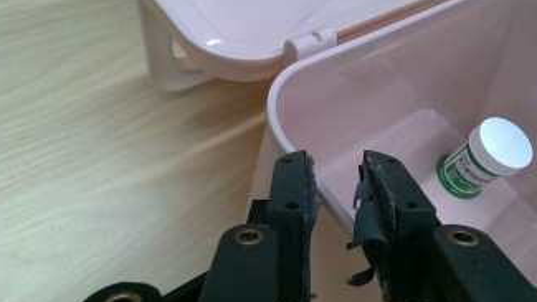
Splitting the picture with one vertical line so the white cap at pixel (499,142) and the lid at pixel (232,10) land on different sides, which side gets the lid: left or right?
left
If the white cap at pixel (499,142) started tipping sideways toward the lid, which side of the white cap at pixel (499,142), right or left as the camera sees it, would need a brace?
left
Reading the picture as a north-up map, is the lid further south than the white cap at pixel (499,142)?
no
